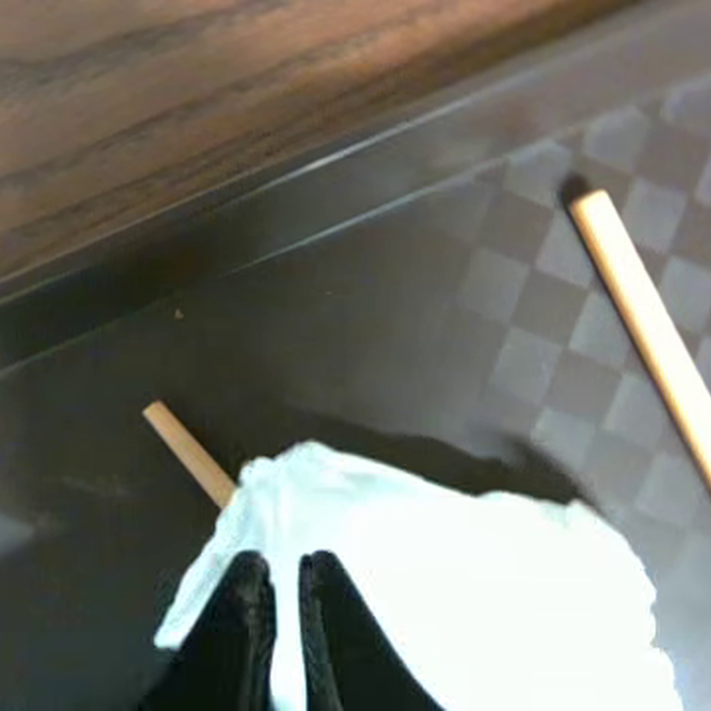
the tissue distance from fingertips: 0.047m
